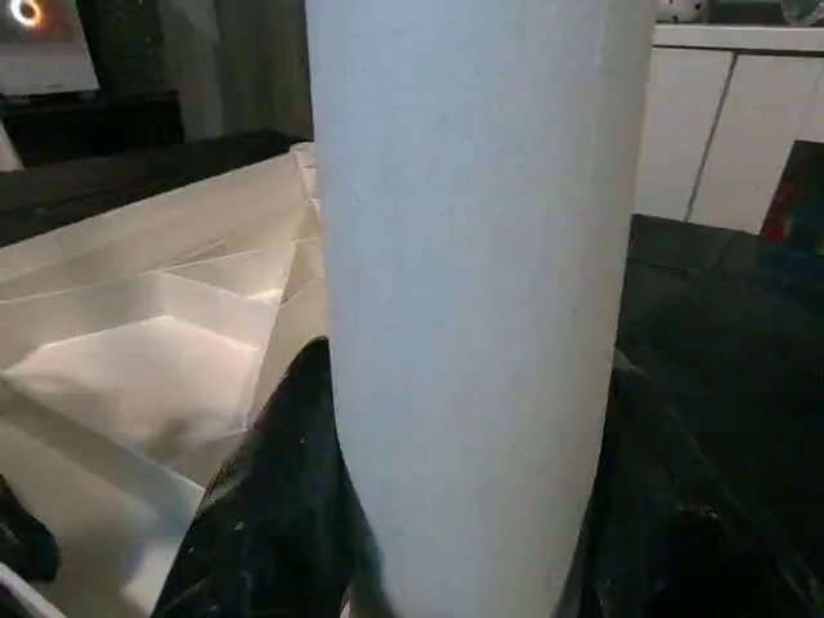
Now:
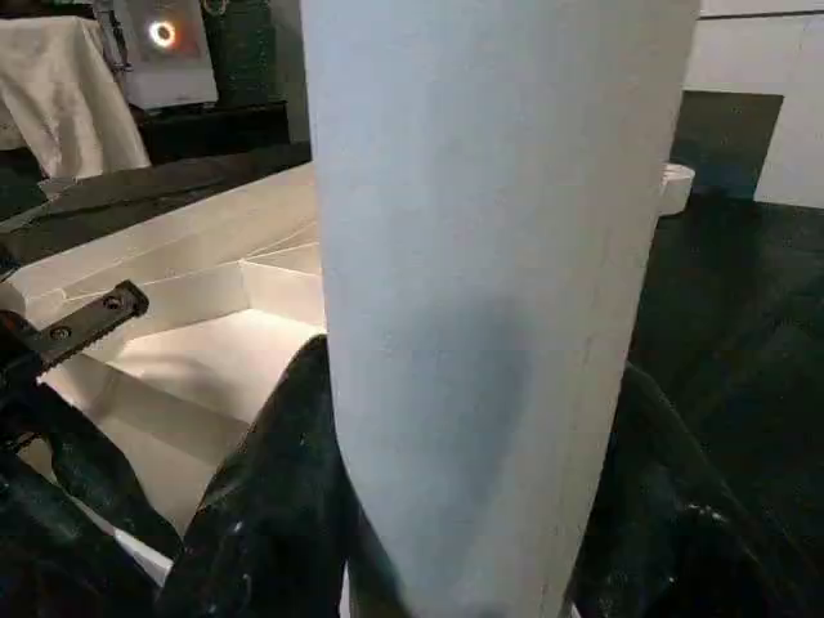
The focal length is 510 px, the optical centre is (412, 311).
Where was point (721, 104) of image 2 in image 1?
hidden
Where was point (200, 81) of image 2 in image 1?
[74, 68]
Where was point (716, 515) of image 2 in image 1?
on the gripper
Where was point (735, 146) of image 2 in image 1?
hidden
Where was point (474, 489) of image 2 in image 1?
out of view
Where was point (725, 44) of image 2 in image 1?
hidden
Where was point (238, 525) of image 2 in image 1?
on the gripper
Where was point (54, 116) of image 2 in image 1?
out of view
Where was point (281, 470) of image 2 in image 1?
on the gripper
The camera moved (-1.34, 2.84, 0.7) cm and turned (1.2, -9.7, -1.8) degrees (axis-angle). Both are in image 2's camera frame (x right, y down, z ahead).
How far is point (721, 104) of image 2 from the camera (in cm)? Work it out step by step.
Same point in image 1: hidden, so can't triangulate
Depth by eye ≈ 54.1 cm
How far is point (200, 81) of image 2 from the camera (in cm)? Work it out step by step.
Same point in image 1: (74, 68)
Lens distortion: small
Without the rotation = (74, 68) rotated by (-1.2, 9.7, 1.8) degrees = (196, 93)
Disparity in y = 93 - 81 = 12 px
Pixels from centre = 93 - 311 = -218 px
Depth = (focal length × move down - pixels from centre × move ahead) / disparity = (510 × 2.84 - (-218) × 0.7) / 12 = (1448.4 - (-152.6)) / 12 = 1601 / 12 = 133.4 cm
